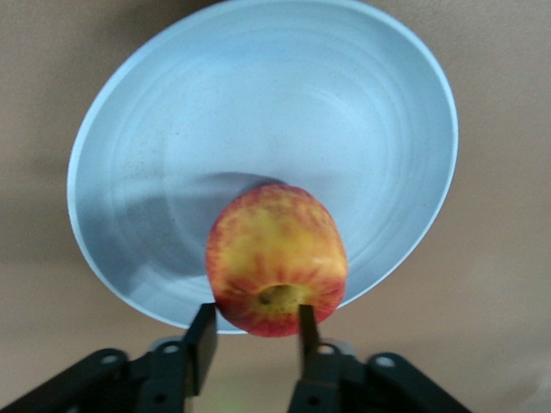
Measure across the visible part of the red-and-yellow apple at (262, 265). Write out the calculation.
Actual span ≈ 6.5 cm
Opposite edges: (211, 286), (339, 235)
Span in the image = √((339 - 211)² + (286 - 235)²) = 138 px
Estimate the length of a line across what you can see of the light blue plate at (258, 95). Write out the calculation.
Actual span ≈ 18.6 cm
Opposite edges: (67, 183), (457, 129)
Span in the image = √((457 - 67)² + (183 - 129)²) = 394 px
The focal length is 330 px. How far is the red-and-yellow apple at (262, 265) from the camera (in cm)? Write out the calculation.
Distance from the camera = focal length × actual span / span in the image = 330 × 6.5 / 138 = 15.5 cm
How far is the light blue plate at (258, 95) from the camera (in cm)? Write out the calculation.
Distance from the camera = focal length × actual span / span in the image = 330 × 18.6 / 394 = 15.6 cm
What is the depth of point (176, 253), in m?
0.197
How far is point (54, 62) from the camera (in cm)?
13.3
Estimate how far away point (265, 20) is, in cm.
12.9
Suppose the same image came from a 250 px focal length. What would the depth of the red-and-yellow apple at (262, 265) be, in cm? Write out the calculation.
Distance from the camera = focal length × actual span / span in the image = 250 × 6.5 / 138 = 11.8 cm
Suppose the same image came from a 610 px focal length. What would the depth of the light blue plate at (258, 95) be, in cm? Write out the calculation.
Distance from the camera = focal length × actual span / span in the image = 610 × 18.6 / 394 = 28.8 cm
